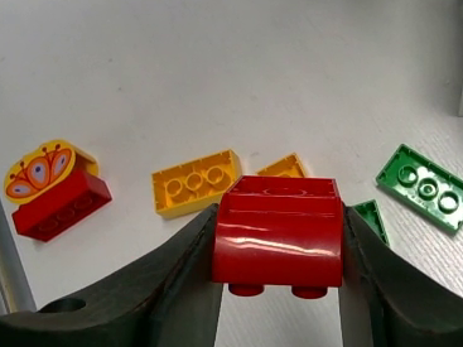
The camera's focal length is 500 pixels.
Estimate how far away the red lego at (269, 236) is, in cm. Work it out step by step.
True span: about 3.1 cm
Endpoints: (216, 234), (341, 239)
Span in the image = sqrt((341 - 216)^2 + (239 - 234)^2) = 125 px
Distance from the camera = focal length * true span / span in the image = 500 * 3.1 / 125 = 12.4 cm
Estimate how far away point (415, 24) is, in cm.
38.6
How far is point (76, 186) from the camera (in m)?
0.366
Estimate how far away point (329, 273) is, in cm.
11.9
